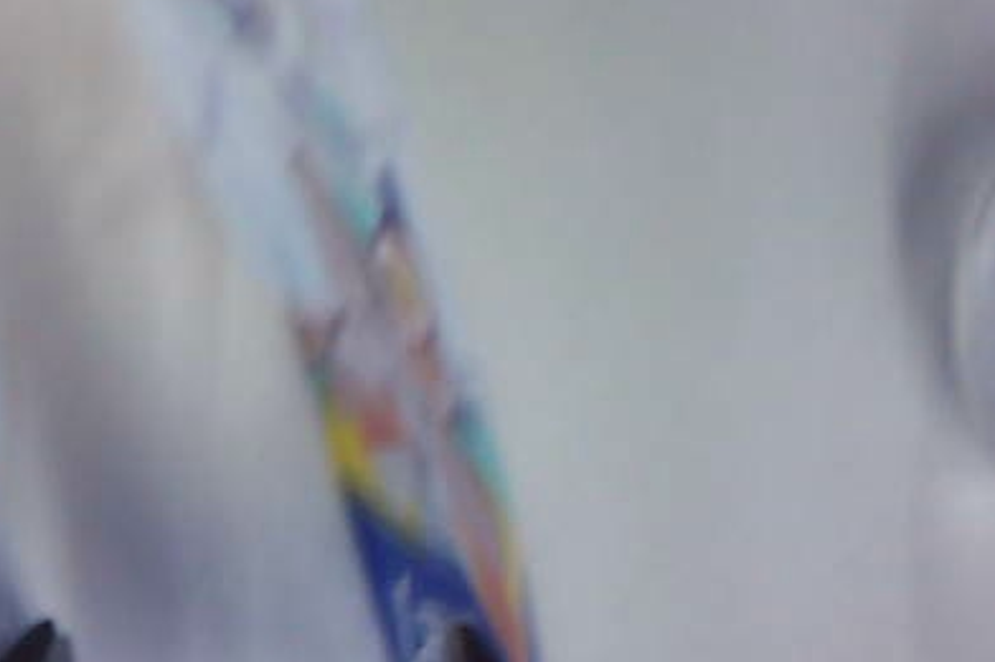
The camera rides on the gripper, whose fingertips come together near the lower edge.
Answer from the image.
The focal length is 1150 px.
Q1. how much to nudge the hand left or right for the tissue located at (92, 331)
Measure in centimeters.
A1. Left by 3.1 cm

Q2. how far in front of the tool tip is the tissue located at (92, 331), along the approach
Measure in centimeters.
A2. About 6.9 cm

